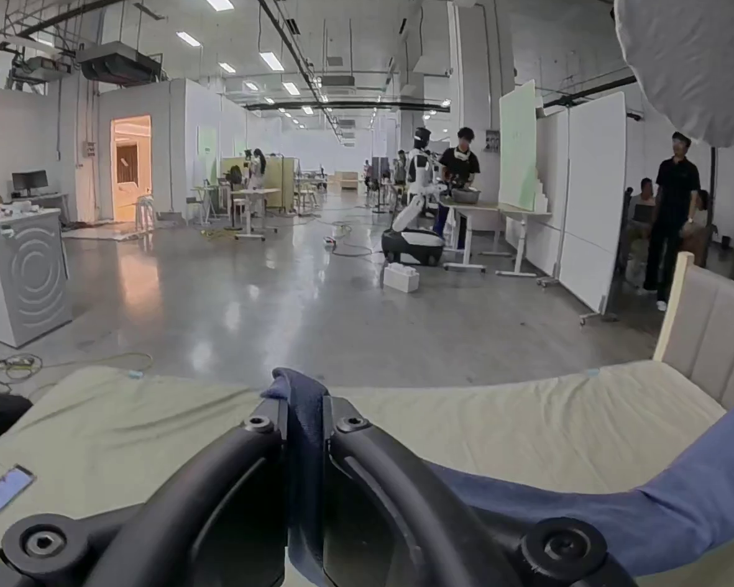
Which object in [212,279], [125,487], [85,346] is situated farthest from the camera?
[212,279]

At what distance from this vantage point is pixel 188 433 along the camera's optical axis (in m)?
0.70

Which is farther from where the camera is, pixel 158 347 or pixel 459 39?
pixel 459 39

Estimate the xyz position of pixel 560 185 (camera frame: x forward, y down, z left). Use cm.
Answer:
(323.9, -102.7, -203.2)

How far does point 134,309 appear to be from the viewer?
94.39 inches

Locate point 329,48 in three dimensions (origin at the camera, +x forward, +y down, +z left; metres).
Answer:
(6.448, -5.307, 0.632)

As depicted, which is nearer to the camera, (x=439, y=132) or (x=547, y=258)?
(x=547, y=258)

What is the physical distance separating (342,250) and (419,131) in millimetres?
1799

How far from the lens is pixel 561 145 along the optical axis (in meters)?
3.11

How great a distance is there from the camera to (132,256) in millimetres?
3785

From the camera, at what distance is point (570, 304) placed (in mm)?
2984

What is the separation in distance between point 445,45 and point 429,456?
7287 mm

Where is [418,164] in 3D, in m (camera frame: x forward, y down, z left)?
(3.713, -1.397, -0.599)

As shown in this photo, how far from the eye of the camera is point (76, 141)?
479.1 centimetres

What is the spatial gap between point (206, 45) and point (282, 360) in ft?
23.68

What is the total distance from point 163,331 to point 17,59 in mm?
6519

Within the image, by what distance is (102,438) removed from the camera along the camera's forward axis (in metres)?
0.61

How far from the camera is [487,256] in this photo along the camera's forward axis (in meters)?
4.50

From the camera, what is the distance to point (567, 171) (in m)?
3.05

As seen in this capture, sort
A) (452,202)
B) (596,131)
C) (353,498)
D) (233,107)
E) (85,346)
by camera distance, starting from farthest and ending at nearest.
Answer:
(233,107) > (452,202) > (596,131) > (85,346) > (353,498)

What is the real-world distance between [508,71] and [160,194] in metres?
6.91

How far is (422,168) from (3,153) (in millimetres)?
7179
